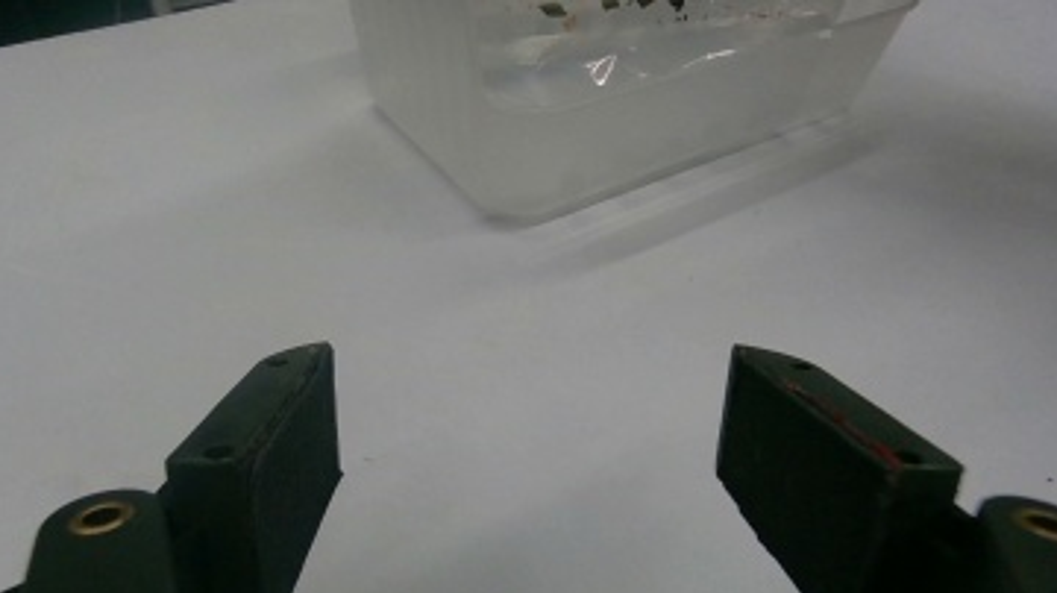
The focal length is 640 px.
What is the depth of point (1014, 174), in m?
0.278
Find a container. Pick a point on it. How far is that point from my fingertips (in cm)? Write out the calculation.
Where the fingertips would meet: at (528, 389), depth ≈ 11.2 cm
Container: at (576, 110), depth ≈ 21.1 cm
Forward = object depth - fingertip depth = 21.1 - 11.2 = 9.9 cm
Right of the fingertips ≈ 2.6 cm
Down from the fingertips ≈ -8.7 cm
Straight-line distance = √(forward² + right² + down²) = √(9.9² + 2.6² + (-8.7)²) = 13.4 cm
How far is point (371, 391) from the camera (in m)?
0.188
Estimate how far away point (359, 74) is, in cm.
32.4
